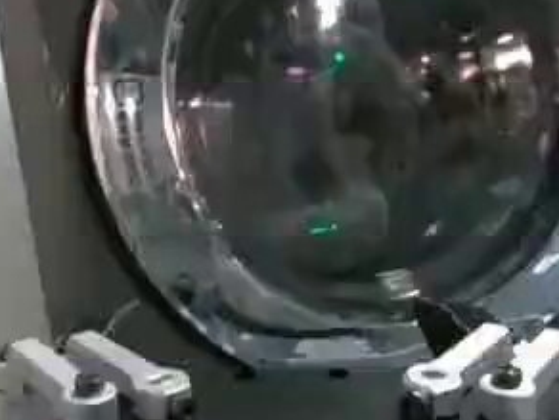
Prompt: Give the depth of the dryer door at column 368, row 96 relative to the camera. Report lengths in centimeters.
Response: 69.9

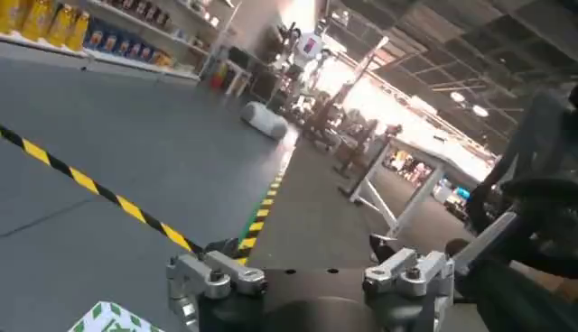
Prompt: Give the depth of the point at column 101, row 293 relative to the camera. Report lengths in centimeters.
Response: 65.6

